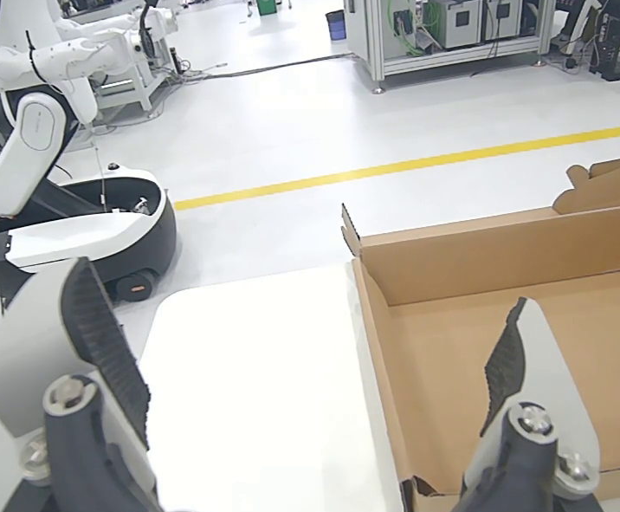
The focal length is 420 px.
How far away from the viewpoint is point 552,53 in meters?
3.022

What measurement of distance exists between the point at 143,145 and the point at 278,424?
3008 millimetres

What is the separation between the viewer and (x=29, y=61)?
1046 millimetres

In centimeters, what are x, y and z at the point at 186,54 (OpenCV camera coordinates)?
(-144.1, -235.5, 488.3)

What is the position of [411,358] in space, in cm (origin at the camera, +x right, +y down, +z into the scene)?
(8.9, 8.9, 36.0)

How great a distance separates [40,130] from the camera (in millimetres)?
1281

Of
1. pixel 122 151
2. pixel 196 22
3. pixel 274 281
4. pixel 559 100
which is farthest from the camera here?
pixel 196 22

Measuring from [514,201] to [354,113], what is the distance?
1.337 m

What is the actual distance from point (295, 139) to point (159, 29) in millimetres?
1514

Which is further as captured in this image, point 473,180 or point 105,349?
point 473,180

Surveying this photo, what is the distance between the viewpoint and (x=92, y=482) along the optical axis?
6.7cm

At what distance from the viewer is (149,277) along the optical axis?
157.0cm

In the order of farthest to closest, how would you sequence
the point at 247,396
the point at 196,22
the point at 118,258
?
1. the point at 196,22
2. the point at 118,258
3. the point at 247,396

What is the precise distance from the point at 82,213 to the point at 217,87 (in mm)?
2501

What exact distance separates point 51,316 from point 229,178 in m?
2.320

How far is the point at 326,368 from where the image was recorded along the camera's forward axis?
0.380 meters

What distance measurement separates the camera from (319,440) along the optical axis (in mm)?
325

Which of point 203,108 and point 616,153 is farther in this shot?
point 203,108

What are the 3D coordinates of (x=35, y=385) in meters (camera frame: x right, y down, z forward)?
(-0.055, 0.026, 0.079)

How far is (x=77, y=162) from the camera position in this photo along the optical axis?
2920 millimetres

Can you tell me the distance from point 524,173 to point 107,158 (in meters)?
2.582

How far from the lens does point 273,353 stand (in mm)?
402
